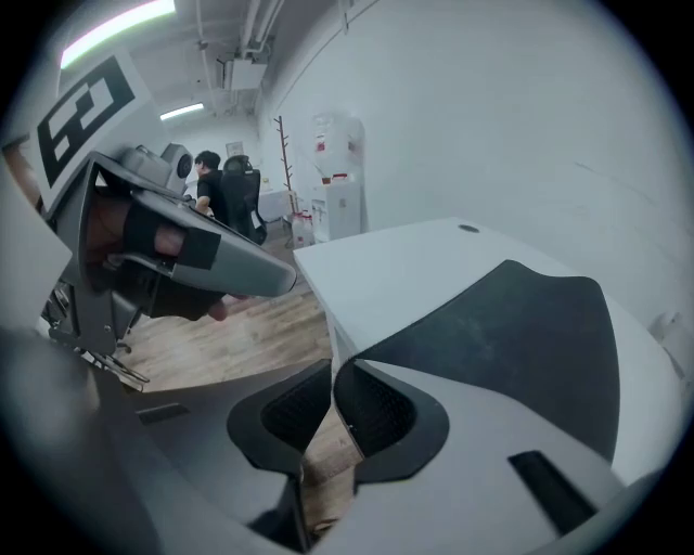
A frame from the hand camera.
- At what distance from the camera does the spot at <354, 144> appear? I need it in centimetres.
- 91.1 centimetres
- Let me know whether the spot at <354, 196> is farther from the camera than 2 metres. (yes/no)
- no
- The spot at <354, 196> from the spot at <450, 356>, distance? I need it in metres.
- 1.141 metres
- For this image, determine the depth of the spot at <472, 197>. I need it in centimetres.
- 53.6 centimetres
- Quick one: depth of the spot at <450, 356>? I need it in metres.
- 0.124 metres
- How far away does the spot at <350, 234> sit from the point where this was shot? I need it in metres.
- 1.209 metres
